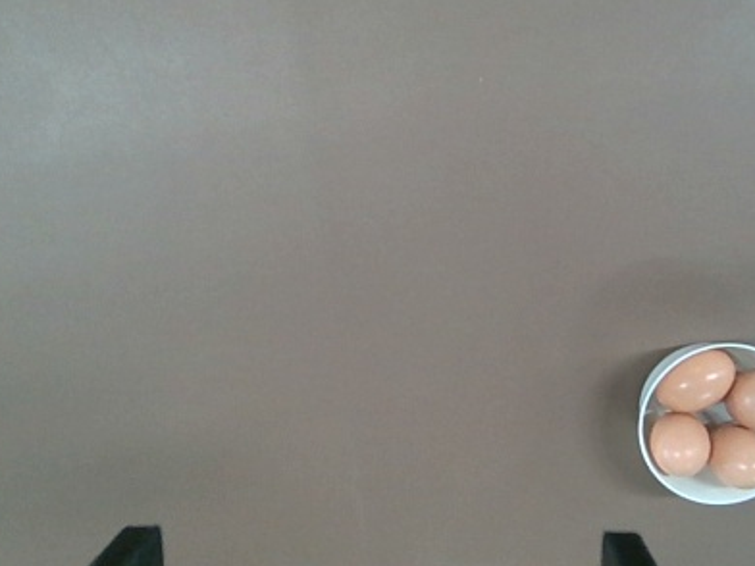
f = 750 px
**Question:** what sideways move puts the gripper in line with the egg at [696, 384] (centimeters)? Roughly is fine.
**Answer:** right 19

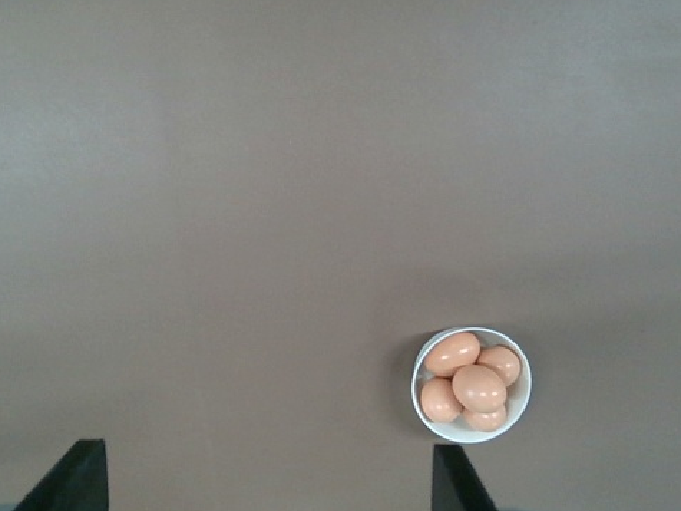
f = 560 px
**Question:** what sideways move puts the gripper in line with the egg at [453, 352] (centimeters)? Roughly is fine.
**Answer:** right 15

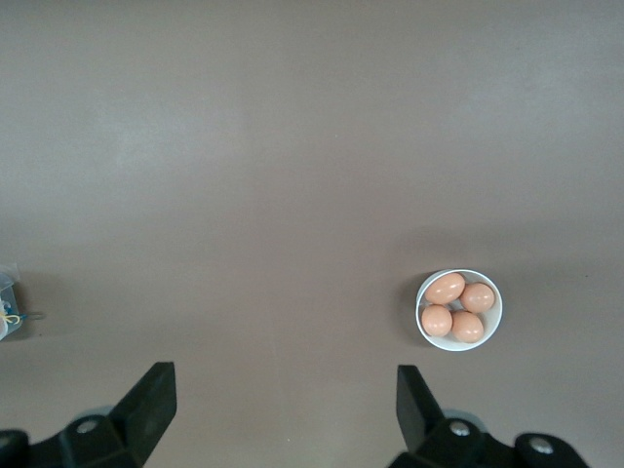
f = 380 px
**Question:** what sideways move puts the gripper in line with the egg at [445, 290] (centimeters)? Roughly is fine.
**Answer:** right 19

